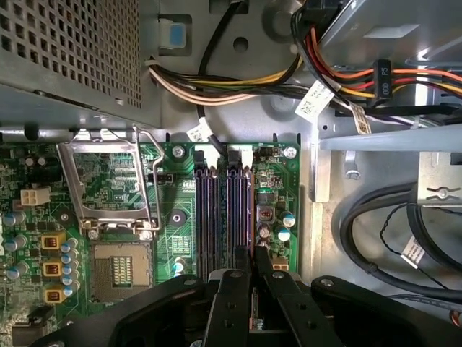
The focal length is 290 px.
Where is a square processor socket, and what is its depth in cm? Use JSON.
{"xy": [120, 265], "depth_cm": 19.1}
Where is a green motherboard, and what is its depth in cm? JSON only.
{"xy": [66, 274], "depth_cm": 18.5}
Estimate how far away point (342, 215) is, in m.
0.203
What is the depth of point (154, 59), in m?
0.178
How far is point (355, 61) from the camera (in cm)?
16.2
